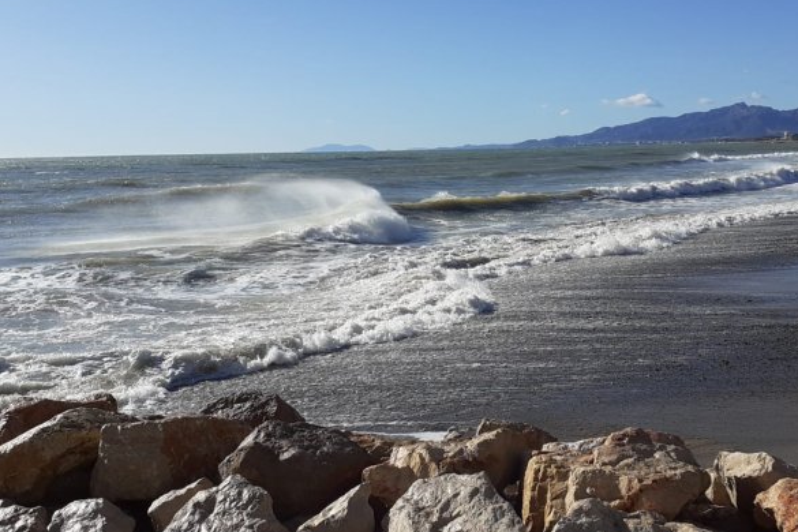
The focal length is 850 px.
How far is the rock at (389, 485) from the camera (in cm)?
368.9
